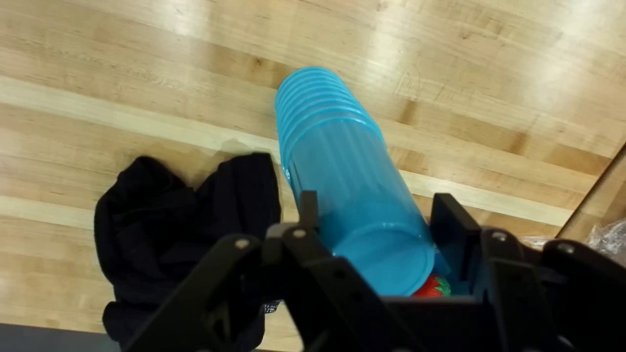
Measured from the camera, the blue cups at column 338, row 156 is 7.2 inches away.
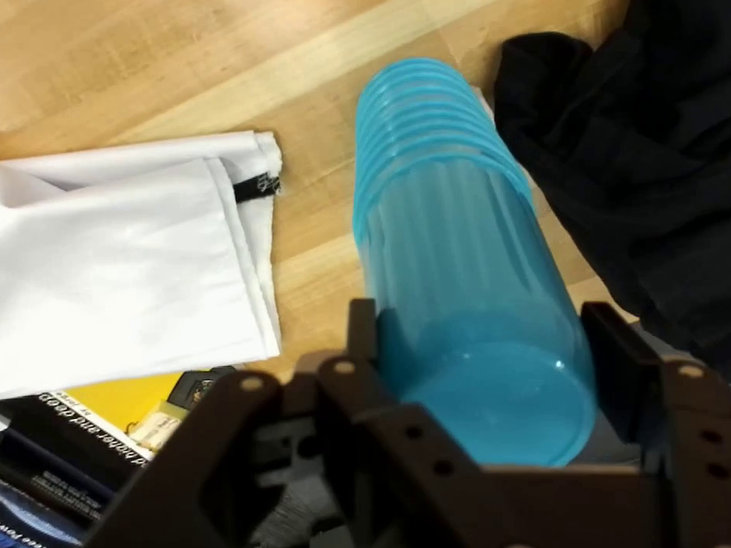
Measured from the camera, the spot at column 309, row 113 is 13.7 inches away.
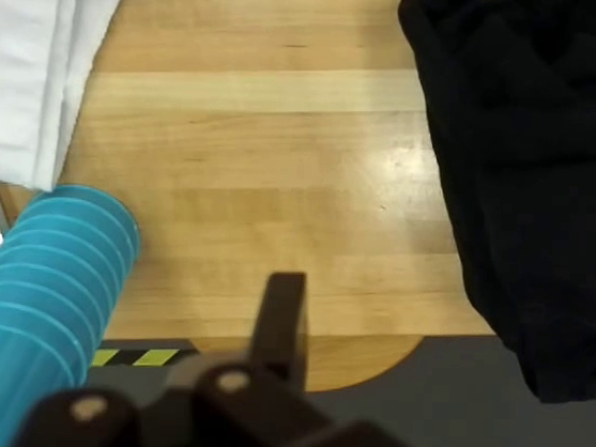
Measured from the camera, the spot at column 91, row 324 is 17.0 inches away.
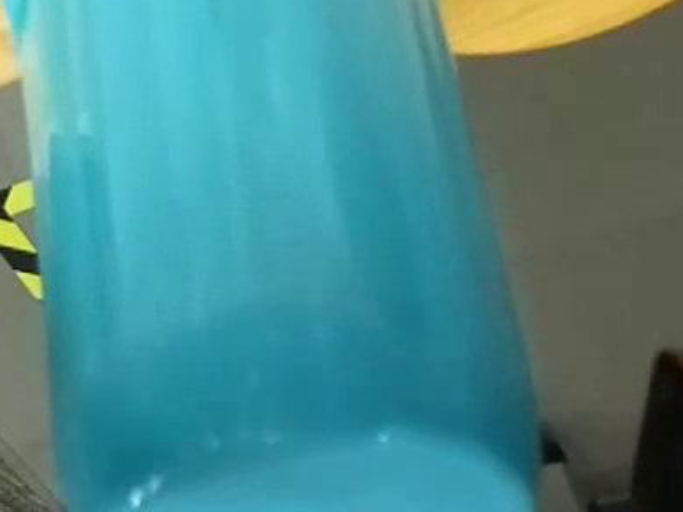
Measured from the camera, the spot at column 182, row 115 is 5.9 inches away.
